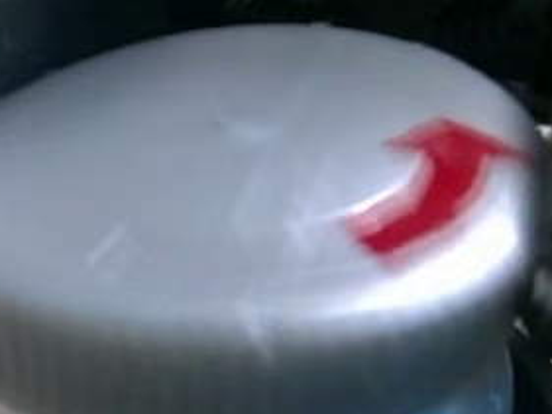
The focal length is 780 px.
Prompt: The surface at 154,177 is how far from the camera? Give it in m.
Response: 0.071 meters, roughly.

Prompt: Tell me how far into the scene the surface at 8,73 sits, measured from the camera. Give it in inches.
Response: Roughly 3.7 inches from the viewpoint.

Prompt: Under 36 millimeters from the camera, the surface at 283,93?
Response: no

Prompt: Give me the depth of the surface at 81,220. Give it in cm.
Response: I'd estimate 6.6 centimeters.

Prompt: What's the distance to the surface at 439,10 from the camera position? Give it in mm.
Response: Somewhere near 136 millimeters.

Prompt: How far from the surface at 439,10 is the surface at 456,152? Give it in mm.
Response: Approximately 69 millimeters.

